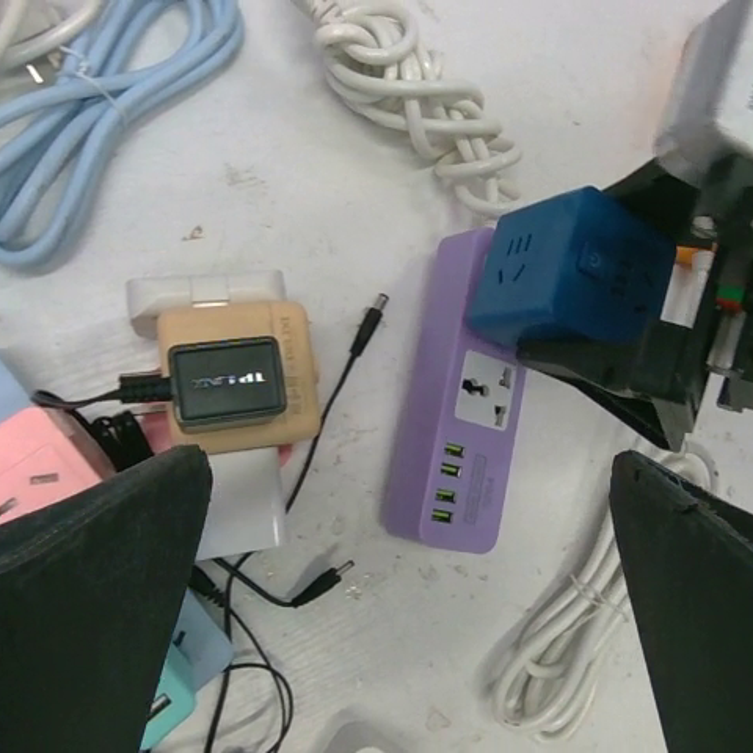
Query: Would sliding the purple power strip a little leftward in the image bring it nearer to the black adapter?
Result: yes
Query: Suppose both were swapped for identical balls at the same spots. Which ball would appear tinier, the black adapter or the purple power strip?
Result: the purple power strip
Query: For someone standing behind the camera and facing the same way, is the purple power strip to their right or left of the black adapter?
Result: right
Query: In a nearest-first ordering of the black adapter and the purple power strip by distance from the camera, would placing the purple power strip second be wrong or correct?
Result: correct
